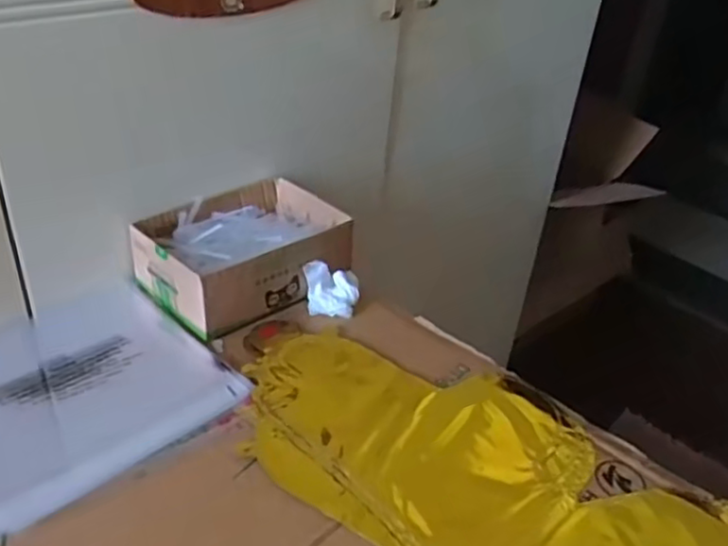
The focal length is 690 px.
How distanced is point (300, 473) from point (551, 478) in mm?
198

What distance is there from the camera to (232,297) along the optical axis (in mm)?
623

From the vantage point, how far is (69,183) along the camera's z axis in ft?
2.277

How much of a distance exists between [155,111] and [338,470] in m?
0.425

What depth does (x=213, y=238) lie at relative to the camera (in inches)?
26.48

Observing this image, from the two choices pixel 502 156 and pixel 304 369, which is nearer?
pixel 304 369

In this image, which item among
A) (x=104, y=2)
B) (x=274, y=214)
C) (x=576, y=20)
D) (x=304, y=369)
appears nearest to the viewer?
(x=304, y=369)

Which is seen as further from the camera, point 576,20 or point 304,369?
point 576,20

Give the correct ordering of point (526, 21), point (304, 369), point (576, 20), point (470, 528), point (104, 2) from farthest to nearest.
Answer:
point (526, 21) → point (576, 20) → point (104, 2) → point (304, 369) → point (470, 528)

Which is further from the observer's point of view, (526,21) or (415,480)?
(526,21)

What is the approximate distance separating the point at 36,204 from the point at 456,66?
108.3 centimetres

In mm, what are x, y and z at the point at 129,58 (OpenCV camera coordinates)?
(-235, -215, 689)

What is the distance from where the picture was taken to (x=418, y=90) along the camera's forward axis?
1643 millimetres

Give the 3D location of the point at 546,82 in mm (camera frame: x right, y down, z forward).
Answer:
(358, -373, 1351)

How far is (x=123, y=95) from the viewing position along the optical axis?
27.53 inches

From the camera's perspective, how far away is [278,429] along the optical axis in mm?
549

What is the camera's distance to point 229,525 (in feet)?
1.548

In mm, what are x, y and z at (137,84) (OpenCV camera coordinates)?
(-230, -192, 701)

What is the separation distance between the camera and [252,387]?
1.905 ft

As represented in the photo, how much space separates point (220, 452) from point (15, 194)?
345 millimetres

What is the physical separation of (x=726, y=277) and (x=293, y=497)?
255.3 cm

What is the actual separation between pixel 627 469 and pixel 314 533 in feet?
0.835

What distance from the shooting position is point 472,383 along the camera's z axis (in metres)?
0.598
